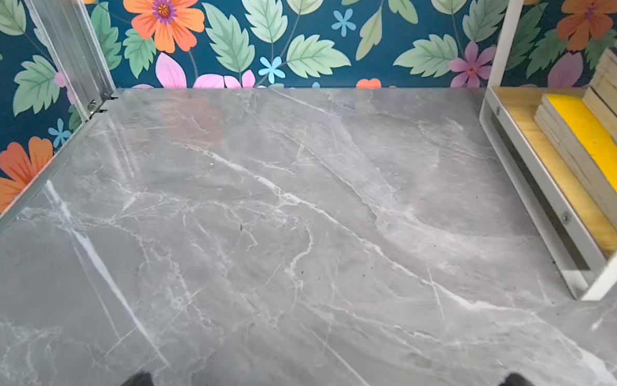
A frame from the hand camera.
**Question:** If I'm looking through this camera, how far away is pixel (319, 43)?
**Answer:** From where the picture was taken, pixel (319, 43) is about 41.9 centimetres away.

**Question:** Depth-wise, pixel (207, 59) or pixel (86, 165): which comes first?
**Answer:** Of pixel (207, 59) and pixel (86, 165), the lower depth value goes to pixel (86, 165).

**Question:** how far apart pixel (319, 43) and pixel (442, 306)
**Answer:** The distance separating pixel (319, 43) and pixel (442, 306) is roughly 32.2 centimetres.

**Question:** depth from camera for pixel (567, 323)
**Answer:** The range from the camera to pixel (567, 323) is 19.3 centimetres.

